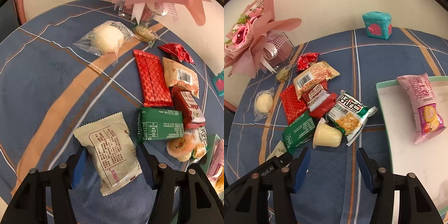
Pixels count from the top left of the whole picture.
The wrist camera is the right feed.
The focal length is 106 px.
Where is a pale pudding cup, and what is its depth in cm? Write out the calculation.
Location: (327, 136)
Endpoints: (315, 131), (341, 141)
Span in pixels = sqrt((341 - 315)^2 + (141 - 131)^2) = 28 px
Real span ≈ 4.0 cm
Depth = focal length * real span / span in pixels = 106 * 4.0 / 28 = 15.1 cm
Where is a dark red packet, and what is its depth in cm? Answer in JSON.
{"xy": [320, 101], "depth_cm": 15.8}
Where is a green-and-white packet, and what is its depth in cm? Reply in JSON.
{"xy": [349, 115], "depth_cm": 14.7}
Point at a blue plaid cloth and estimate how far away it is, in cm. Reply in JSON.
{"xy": [391, 57], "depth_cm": 18.9}
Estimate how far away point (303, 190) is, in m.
0.155
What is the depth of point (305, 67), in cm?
23.3
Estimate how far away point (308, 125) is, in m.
0.169
